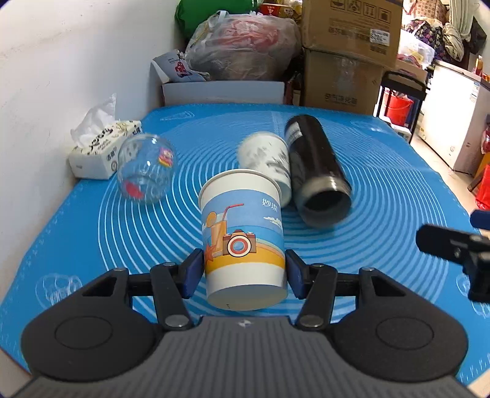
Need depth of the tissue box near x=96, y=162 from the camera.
0.293 m.

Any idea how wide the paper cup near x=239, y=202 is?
0.050 m.

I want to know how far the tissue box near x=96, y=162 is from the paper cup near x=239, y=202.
0.278 m.

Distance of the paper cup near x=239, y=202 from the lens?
0.141 m.

